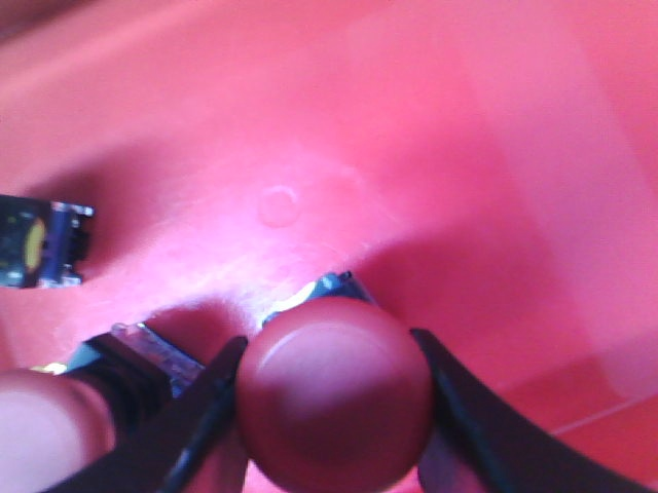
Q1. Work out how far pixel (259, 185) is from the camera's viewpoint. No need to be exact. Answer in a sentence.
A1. The range from the camera to pixel (259, 185) is 18 cm.

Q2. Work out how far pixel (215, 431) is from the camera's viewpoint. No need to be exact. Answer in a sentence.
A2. The range from the camera to pixel (215, 431) is 8 cm.

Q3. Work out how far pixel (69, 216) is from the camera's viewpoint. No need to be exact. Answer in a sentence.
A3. The range from the camera to pixel (69, 216) is 17 cm.

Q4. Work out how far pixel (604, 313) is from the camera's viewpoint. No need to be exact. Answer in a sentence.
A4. The range from the camera to pixel (604, 313) is 17 cm.

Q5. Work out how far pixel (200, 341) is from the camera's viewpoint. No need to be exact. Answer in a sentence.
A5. The range from the camera to pixel (200, 341) is 18 cm.

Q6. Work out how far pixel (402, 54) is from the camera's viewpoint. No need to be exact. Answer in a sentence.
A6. The range from the camera to pixel (402, 54) is 18 cm.

